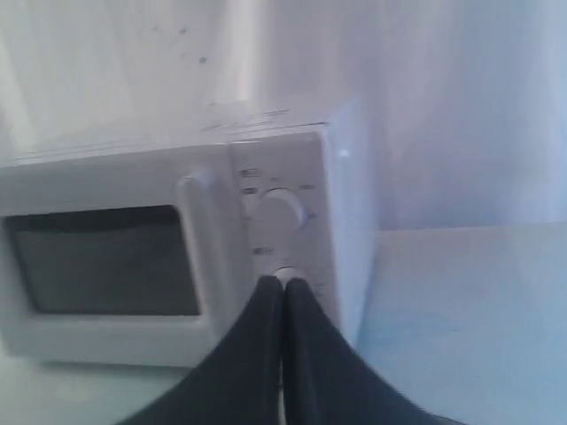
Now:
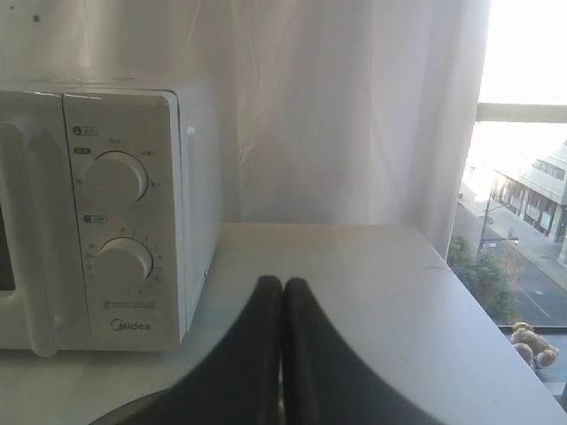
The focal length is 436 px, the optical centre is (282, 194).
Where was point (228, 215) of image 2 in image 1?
[382, 224]
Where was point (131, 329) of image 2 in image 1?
hidden
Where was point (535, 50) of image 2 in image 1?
out of view
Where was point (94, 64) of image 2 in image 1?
[249, 92]
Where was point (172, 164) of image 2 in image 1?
[328, 196]
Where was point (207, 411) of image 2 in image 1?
on the gripper
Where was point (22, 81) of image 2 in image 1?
[196, 129]
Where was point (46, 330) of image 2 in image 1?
hidden
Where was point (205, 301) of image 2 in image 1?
[368, 318]
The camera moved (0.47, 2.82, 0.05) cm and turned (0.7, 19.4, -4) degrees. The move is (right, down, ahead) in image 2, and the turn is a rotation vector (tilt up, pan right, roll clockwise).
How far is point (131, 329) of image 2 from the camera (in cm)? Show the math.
In image 1: hidden, so can't triangulate
Estimated depth ~ 40.7 cm
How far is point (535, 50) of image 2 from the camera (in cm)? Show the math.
In image 1: out of view, so can't triangulate
Estimated depth ~ 80.4 cm
